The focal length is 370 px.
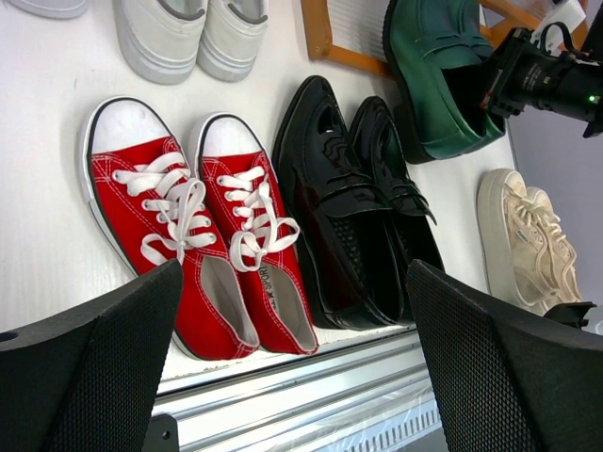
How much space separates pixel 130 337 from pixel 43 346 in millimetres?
35

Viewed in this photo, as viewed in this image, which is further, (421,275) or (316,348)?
(316,348)

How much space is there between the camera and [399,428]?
0.468 metres

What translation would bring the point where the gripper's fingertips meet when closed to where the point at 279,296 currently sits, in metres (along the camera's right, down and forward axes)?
(-0.019, 0.047, 0.207)

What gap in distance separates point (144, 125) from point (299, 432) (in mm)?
341

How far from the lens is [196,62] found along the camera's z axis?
39.8 cm

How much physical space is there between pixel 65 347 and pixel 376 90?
56.0cm

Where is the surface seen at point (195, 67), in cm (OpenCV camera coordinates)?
(-11.5, -17.4, 39.7)

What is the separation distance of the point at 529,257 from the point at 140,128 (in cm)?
59.6

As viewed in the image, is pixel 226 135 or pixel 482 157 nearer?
pixel 226 135

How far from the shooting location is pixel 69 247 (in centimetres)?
30.5

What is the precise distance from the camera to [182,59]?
13.93 inches

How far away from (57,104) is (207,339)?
24.1 centimetres

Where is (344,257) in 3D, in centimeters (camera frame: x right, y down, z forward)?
(4.1, 2.9, 36.1)

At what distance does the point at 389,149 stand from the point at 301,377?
0.296 meters

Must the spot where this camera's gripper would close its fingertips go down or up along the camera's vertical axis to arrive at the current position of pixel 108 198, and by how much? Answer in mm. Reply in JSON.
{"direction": "up", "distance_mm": 43}

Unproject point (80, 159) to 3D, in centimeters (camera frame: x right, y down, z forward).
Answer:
(-18.2, -5.6, 30.0)

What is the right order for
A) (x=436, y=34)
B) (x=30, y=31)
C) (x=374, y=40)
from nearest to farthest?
(x=30, y=31), (x=436, y=34), (x=374, y=40)

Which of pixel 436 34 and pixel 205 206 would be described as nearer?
pixel 205 206

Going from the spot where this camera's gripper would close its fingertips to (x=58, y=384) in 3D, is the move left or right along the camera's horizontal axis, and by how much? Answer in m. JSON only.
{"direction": "left", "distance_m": 0.045}

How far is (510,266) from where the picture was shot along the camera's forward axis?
0.606 m

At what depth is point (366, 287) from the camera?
0.408 m

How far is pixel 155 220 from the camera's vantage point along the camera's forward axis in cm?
31.0

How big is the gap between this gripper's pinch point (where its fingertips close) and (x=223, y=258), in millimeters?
162

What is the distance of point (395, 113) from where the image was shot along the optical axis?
1.773ft

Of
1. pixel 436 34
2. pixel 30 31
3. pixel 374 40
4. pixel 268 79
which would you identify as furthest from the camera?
pixel 374 40

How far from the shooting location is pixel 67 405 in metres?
0.075
